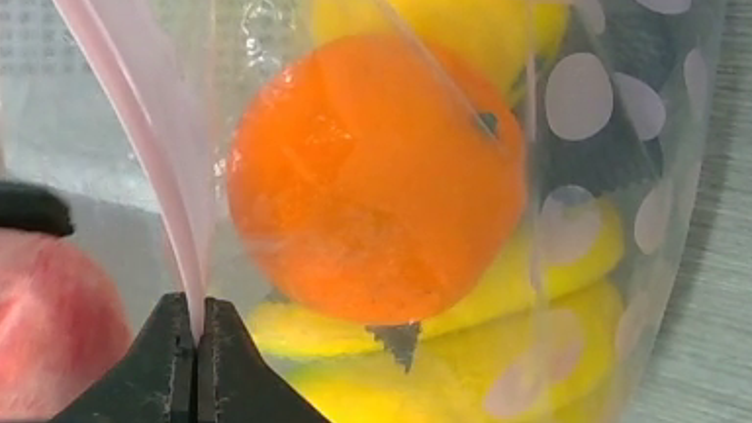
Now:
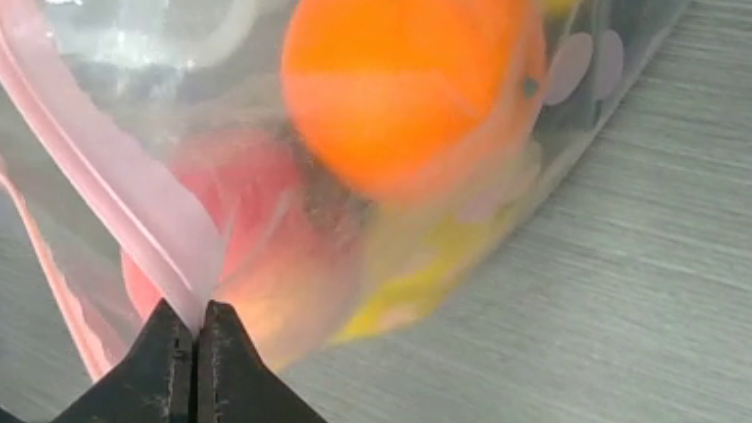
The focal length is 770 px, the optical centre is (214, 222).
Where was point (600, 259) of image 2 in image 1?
[739, 408]
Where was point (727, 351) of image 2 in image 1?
out of view
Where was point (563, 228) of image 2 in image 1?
[689, 370]
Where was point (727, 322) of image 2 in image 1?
out of view
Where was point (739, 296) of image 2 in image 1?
out of view
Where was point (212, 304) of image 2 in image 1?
on the gripper
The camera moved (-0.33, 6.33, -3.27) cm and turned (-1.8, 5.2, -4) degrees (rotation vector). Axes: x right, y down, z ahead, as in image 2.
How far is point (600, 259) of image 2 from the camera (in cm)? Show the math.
Match in image 1: (739, 408)
Lens distortion: small
With the camera's turn undone = (739, 408) rotated by (1.8, -5.2, 4) degrees = (627, 405)
Disparity in y = 405 - 259 = 146 px
Pixels from centre = 405 - 222 = 183 px
Depth = (focal length * move down - pixels from centre * move ahead) / disparity = (770 * 6.33 - 183 * (-3.27)) / 146 = (4874.1 - (-598.41)) / 146 = 5472.51 / 146 = 37.5 cm
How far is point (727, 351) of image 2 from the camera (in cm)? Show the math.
Match in image 1: out of view, so can't triangulate
Depth: about 34.5 cm
